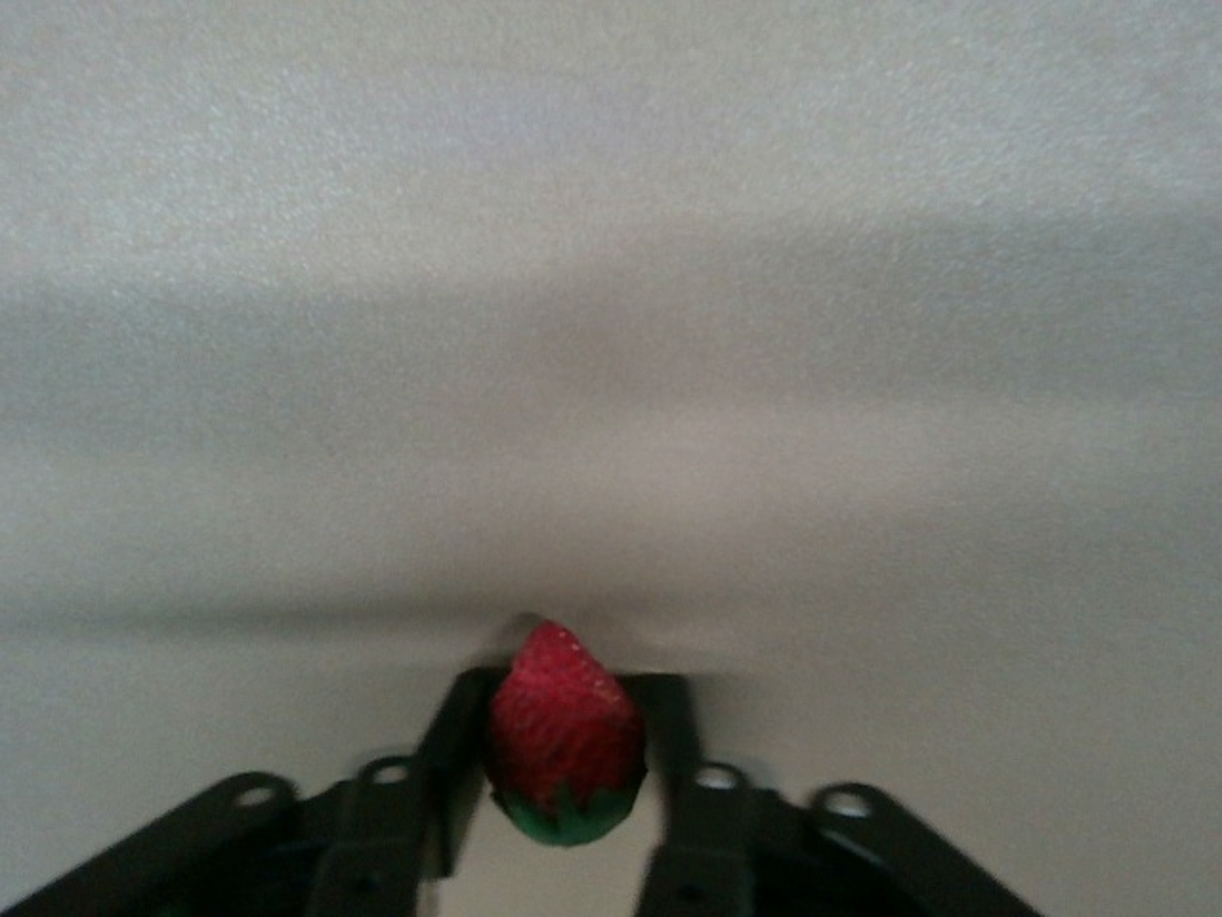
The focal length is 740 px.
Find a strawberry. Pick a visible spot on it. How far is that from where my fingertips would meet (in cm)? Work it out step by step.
Where the fingertips would meet: at (570, 746), depth ≈ 16.4 cm
Strawberry: at (566, 726), depth ≈ 13.1 cm
Ahead = object depth - fingertip depth = 13.1 - 16.4 = -3.3 cm
Right of the fingertips ≈ 0.1 cm
Down from the fingertips ≈ -1.6 cm
Total distance = √(ahead² + right² + down²) = √((-3.3)² + 0.1² + (-1.6)²) = 3.7 cm
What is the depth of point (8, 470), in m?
0.14
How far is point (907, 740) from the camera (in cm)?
15.4
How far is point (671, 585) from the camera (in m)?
0.14
